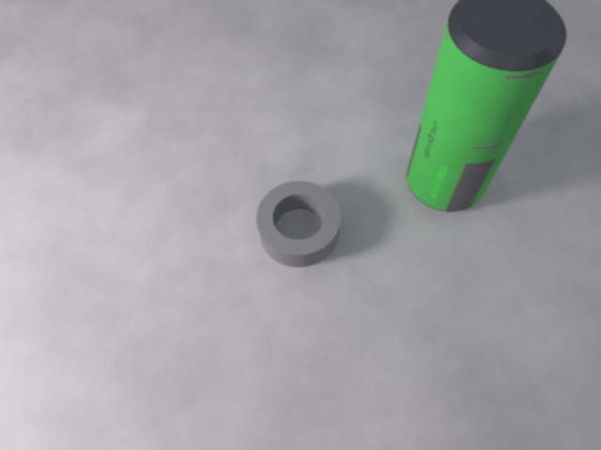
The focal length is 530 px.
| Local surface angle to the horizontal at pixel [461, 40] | 46° |
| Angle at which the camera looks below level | 62° |
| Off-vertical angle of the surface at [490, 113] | 0° |
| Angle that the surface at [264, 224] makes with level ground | 0° |
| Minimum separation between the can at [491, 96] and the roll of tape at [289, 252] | 53 mm |
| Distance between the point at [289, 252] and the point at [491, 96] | 140 mm |
